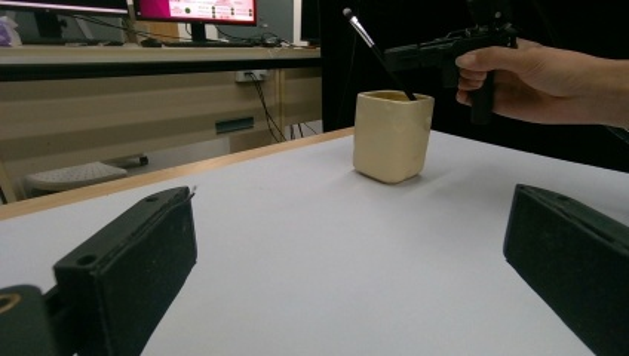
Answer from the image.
The span of the cup from edge to edge is 97 millimeters.
Measured from the camera, the cup is 393 millimeters away.
